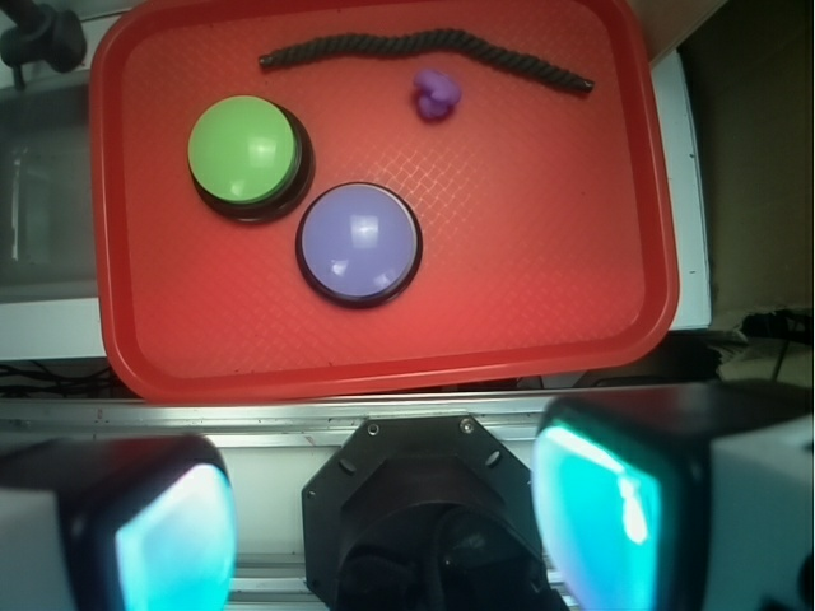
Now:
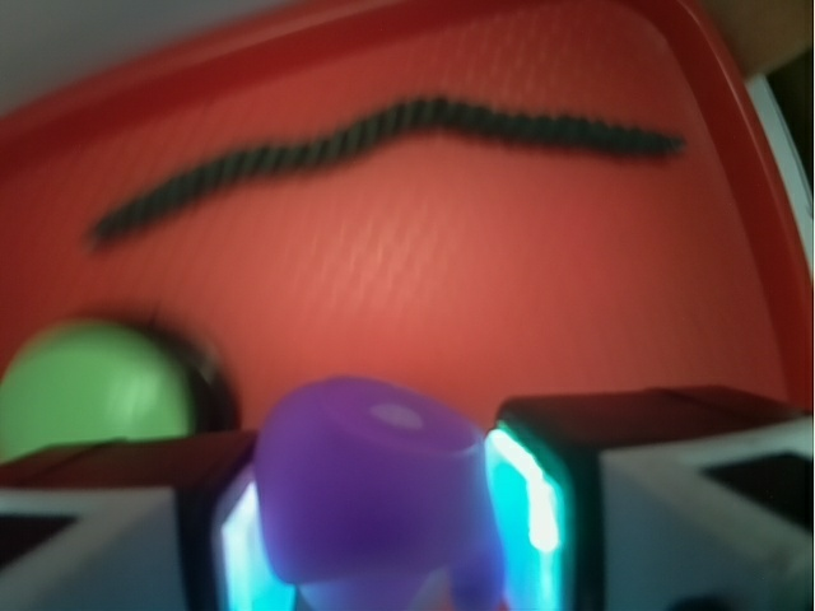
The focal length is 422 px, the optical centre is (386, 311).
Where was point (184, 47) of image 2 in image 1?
out of view
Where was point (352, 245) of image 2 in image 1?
[396, 98]
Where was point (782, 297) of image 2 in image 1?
[644, 192]
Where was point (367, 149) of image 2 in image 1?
[417, 51]
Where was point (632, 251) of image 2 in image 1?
[552, 142]
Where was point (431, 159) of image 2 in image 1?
[450, 65]
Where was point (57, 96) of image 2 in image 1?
out of view
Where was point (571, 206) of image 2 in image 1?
[522, 109]
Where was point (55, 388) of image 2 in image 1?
[235, 115]
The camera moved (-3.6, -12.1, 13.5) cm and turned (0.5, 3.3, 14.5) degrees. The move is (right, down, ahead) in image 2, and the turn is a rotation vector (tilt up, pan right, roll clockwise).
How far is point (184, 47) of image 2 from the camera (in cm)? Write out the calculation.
Match in image 1: out of view, so can't triangulate
Depth by eye ≈ 16.0 cm
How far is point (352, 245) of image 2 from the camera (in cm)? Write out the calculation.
Match in image 1: (396, 98)
Lens distortion: small
Without the rotation = (396, 98) rotated by (-0.5, -3.3, -14.5) degrees = (319, 109)
Disparity in y = 109 - 245 = -136 px
Pixels from centre = 109 - 311 = -202 px
Depth = (focal length · move down - pixels from centre · move ahead) / disparity = (422 · (-12.1) - (-202) · 13.5) / (-136) = (-5106.2 - (-2727)) / (-136) = -2379.2 / (-136) = 17.5 cm
